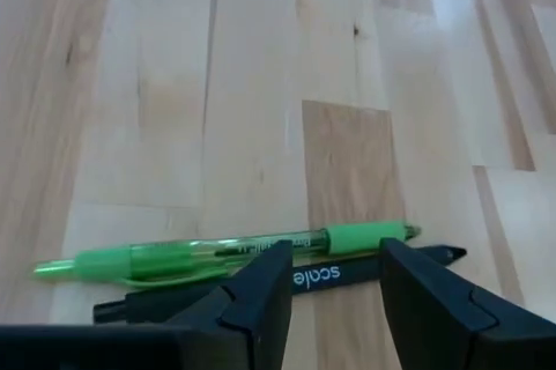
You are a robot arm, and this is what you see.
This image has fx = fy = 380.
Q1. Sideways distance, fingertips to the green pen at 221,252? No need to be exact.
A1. 40 millimeters to the left

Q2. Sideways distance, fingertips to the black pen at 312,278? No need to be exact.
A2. 7 millimeters to the left

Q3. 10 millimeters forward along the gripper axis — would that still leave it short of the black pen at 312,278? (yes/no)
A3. yes

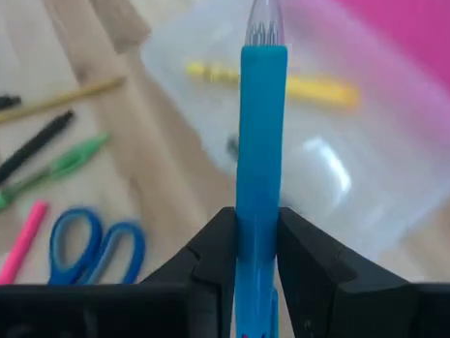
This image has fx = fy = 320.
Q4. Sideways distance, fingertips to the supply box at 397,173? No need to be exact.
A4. 109 millimeters to the right

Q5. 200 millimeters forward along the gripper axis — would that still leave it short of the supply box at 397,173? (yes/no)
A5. no

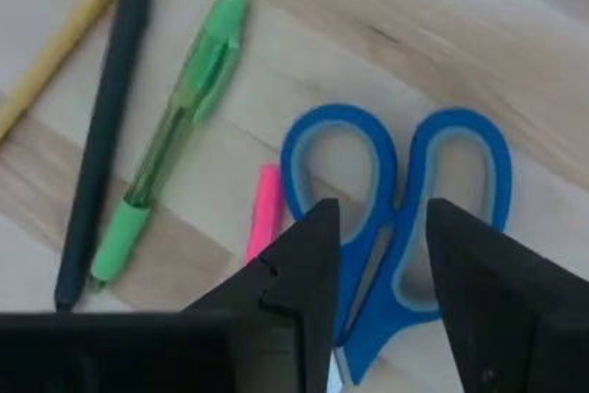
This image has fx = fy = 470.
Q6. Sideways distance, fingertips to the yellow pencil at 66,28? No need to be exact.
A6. 117 millimeters to the left

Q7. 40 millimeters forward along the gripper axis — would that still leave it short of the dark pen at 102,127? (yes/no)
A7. yes

